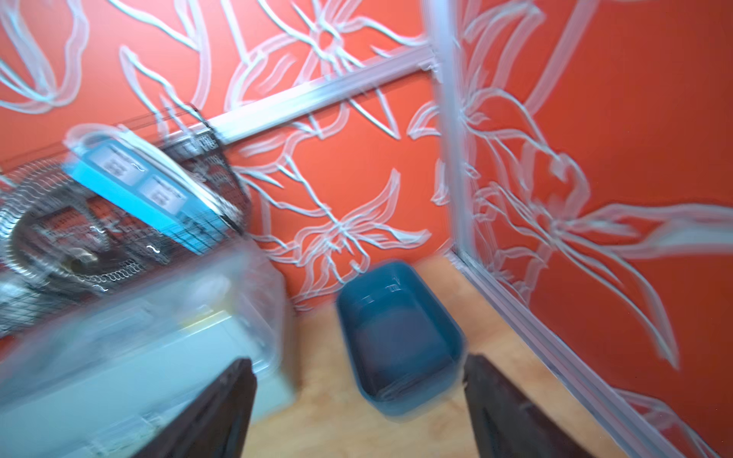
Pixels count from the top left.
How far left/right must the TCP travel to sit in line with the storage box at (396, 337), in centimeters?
6.4 cm right or so.
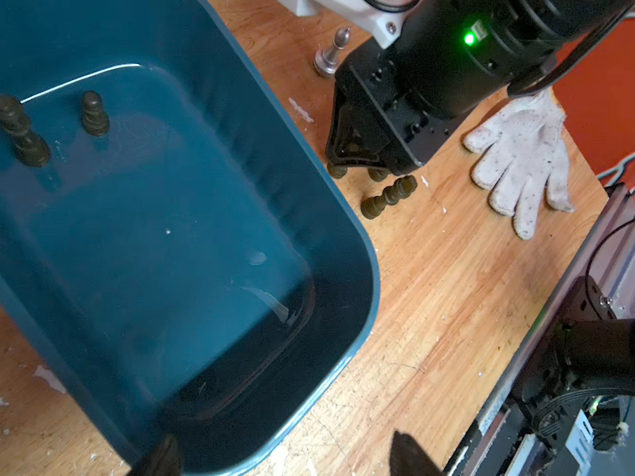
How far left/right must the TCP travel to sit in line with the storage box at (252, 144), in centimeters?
1.9 cm left or so.
